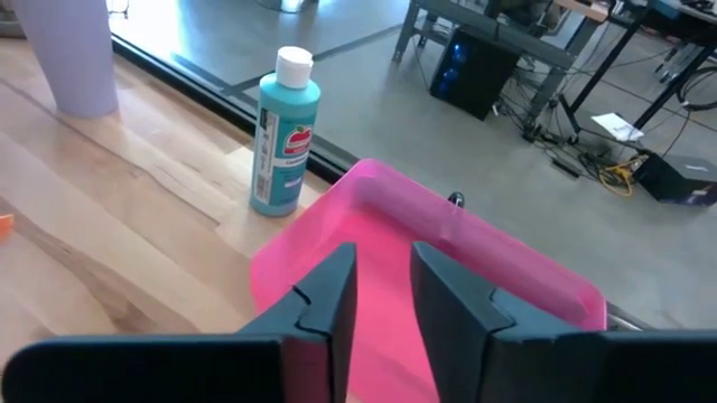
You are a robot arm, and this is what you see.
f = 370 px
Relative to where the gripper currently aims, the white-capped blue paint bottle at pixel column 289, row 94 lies 0.06 metres to the left and 0.03 metres up.
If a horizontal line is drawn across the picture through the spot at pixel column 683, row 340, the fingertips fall above it.
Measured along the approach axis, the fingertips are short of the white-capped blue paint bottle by 0.20 metres.
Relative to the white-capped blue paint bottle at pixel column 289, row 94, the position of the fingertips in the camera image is lower.
